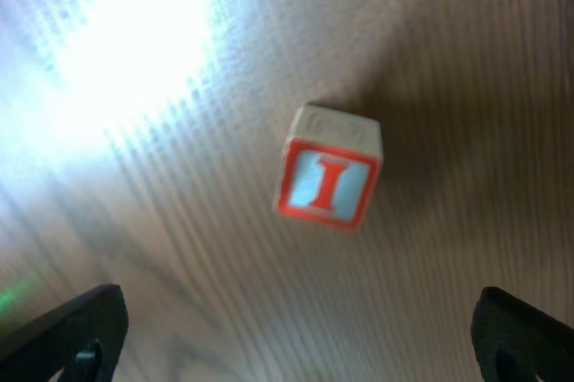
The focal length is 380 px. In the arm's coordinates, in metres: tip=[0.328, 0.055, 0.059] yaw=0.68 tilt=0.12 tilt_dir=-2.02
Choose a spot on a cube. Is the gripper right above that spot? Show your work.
Cube: pixel (332, 159)
Spot straight below the gripper: (306, 214)
Error right in the picture ≈ 0.008 m
Error up in the picture ≈ 0.022 m
Picture right, in the arm's axes = (cos(yaw), sin(yaw)) = (cos(0.68), sin(0.68)) = (0.778, 0.629)
Picture up, in the arm's axes = (-sin(yaw), cos(yaw)) = (-0.629, 0.778)
Move = error right · picture right + error up · picture up = 0.008 · (0.778, 0.629) + 0.022 · (-0.629, 0.778) = (-0.008, 0.022) m
New position = tip + move = (0.328, 0.055) + (-0.008, 0.022) = (0.320, 0.077) m
Length of the move = √((-0.008)² + 0.022²) = 0.023 m
Lined up (within 0.02 m)? 0.023 ≥ 0.02, so no
